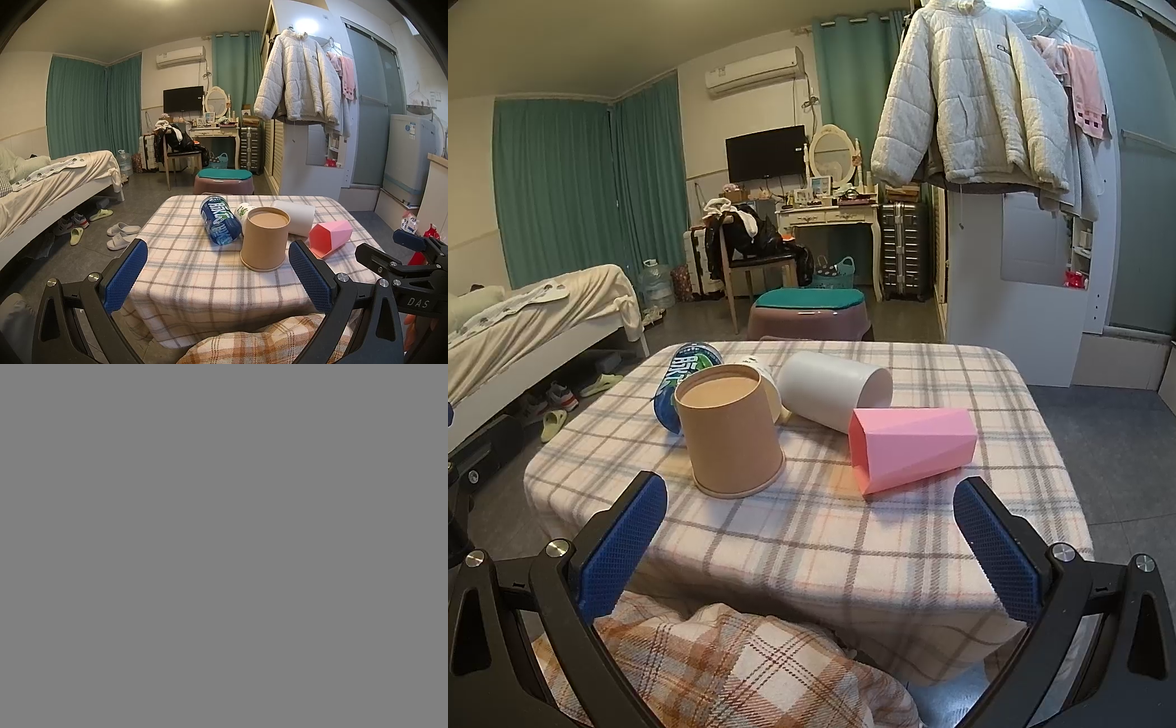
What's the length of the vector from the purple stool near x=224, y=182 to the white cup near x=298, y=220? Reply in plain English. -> Taking depth into account, the purple stool near x=224, y=182 and the white cup near x=298, y=220 are 59.1 cm apart.
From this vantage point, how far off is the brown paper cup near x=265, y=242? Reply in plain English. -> The distance from the camera to the brown paper cup near x=265, y=242 is 25.3 cm.
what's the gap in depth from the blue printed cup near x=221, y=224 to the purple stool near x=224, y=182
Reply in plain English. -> The purple stool near x=224, y=182 is farther from the camera than the blue printed cup near x=221, y=224 by 57.5 cm.
